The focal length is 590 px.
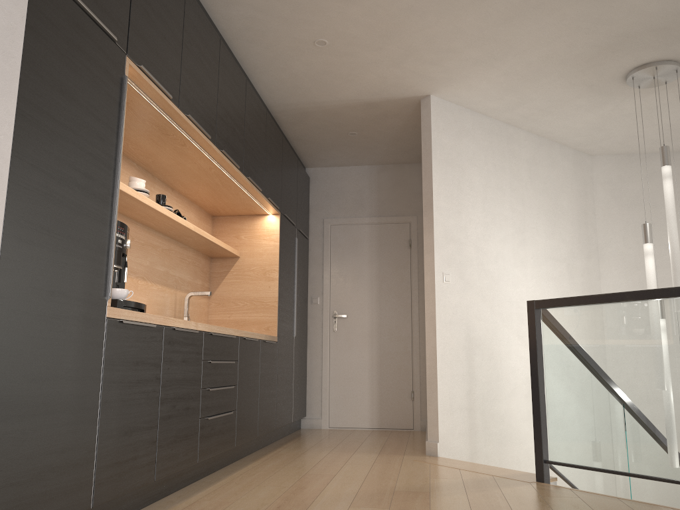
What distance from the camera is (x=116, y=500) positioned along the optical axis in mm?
2396

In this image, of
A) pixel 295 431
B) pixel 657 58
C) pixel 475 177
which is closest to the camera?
pixel 657 58

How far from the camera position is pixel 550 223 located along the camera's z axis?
17.4ft

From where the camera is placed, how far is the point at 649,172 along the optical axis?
5.79 metres

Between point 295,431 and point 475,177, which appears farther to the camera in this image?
point 295,431

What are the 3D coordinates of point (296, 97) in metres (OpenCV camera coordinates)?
(-0.34, -1.24, 4.66)

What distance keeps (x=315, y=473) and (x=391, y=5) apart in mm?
2778

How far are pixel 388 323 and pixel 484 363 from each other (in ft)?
5.01

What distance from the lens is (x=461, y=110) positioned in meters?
4.79

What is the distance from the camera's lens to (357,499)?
280cm

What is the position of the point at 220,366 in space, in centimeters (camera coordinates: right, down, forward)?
(-71, 66, 347)

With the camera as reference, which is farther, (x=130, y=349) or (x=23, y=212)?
(x=130, y=349)

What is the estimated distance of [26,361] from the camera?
5.93ft

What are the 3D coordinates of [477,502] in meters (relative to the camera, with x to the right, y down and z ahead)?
(0.65, 1.16, 2.76)

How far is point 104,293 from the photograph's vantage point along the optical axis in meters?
2.25

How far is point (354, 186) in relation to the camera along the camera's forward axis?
20.4ft

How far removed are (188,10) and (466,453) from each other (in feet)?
11.2

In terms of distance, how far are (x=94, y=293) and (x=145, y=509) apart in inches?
41.8

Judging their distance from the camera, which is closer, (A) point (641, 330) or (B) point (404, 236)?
(A) point (641, 330)

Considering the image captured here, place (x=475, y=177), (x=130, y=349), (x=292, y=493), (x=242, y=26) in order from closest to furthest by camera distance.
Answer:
(x=130, y=349) < (x=292, y=493) < (x=242, y=26) < (x=475, y=177)

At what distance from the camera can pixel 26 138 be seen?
1828mm

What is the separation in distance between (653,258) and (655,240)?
6.36 feet

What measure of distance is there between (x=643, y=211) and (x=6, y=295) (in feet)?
18.5
